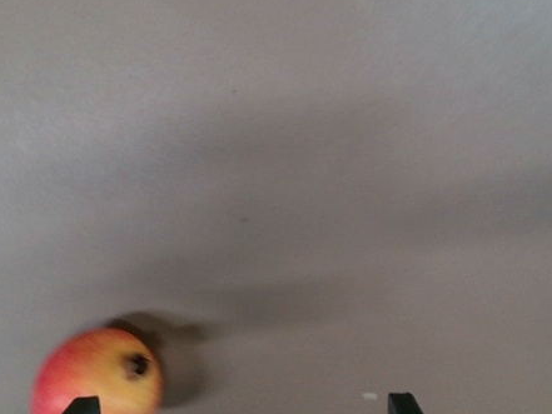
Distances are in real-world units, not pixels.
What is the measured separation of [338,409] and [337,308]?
7.5 centimetres

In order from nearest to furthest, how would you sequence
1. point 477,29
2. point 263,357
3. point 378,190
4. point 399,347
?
point 477,29 → point 378,190 → point 399,347 → point 263,357

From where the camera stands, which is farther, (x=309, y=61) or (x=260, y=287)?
(x=260, y=287)

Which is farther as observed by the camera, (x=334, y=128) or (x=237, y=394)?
(x=237, y=394)

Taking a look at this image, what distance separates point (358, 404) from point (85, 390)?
0.17m

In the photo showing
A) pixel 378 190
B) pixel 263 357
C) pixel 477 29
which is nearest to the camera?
pixel 477 29

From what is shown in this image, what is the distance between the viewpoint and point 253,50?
0.27 metres

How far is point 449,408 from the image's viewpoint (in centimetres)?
30.2

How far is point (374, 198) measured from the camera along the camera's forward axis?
27.7 centimetres

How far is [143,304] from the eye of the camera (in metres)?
0.33

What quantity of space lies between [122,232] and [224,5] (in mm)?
153

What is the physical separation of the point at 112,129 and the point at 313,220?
13.5 centimetres

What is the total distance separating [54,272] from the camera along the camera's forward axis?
33.3 centimetres

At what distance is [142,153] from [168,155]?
0.02m

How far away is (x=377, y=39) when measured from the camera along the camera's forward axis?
0.26m

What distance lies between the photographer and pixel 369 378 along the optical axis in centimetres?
30.7

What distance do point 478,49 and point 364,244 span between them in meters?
0.12

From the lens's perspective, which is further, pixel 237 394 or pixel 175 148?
pixel 237 394

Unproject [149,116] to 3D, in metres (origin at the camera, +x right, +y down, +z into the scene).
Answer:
(-0.075, -0.053, 0.291)

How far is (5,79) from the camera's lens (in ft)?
0.99

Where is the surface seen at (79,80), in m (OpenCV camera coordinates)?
(-0.118, -0.076, 0.293)

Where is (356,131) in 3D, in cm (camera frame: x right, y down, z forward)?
(4.4, -4.1, 27.0)

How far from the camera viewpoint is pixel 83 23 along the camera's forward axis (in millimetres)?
284
